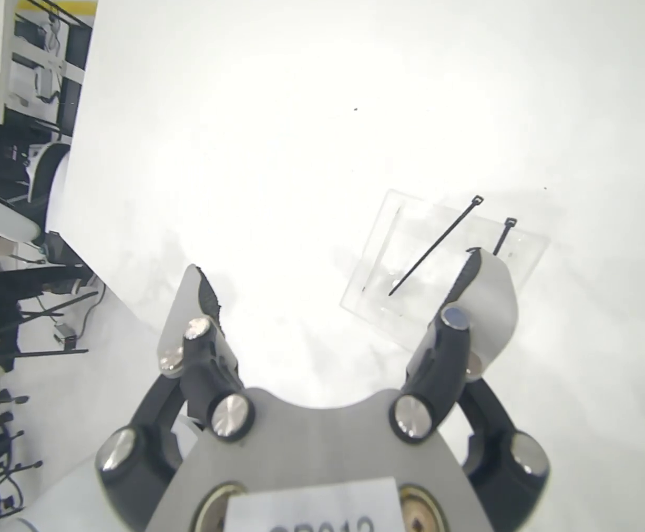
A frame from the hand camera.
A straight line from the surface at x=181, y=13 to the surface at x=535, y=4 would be 0.396 metres long.
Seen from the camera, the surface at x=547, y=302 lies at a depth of 0.151 metres.
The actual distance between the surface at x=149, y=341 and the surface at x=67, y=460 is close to 2.147 metres.
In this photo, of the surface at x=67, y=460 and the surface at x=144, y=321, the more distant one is the surface at x=67, y=460.
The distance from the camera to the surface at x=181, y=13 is 0.298 metres.
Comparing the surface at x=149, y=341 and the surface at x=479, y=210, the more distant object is the surface at x=149, y=341.
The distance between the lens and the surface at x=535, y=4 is 0.140 metres.
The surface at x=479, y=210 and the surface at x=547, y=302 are 0.074 metres apart.
